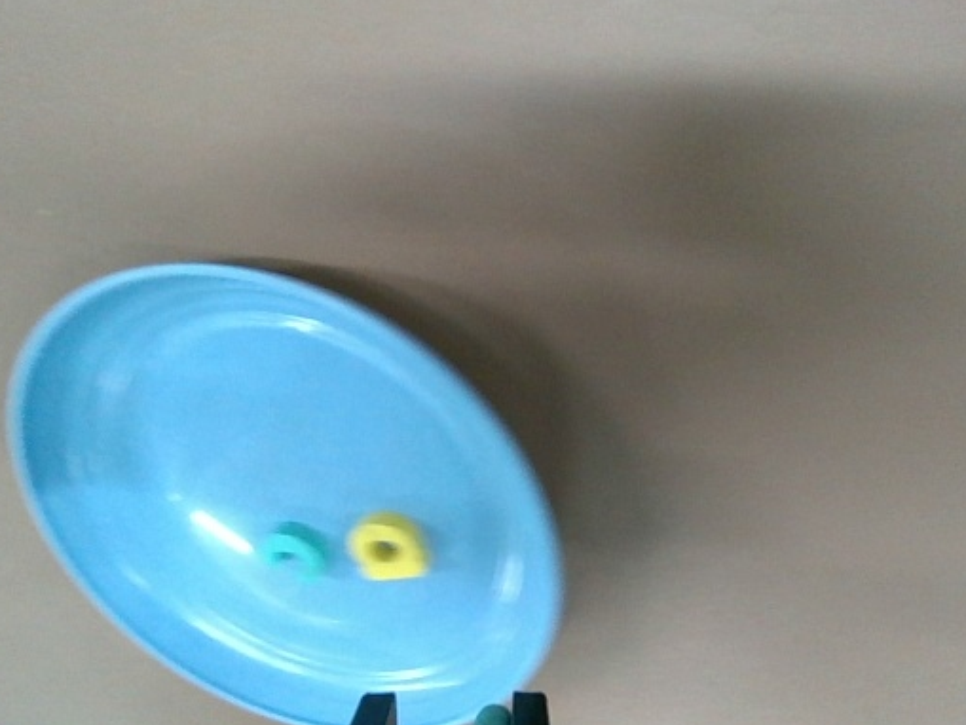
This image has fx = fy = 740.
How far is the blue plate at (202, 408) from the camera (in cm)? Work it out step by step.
True span ≈ 19.2 cm
Opposite edges: (30, 336), (541, 661)
Apparent span = sqrt((541 - 30)^2 + (661 - 336)^2) = 606 px
Distance from the camera = focal length * true span / apparent span = 740 * 19.2 / 606 = 23.4 cm
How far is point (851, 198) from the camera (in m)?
0.176
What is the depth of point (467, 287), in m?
0.212
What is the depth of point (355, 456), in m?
0.248
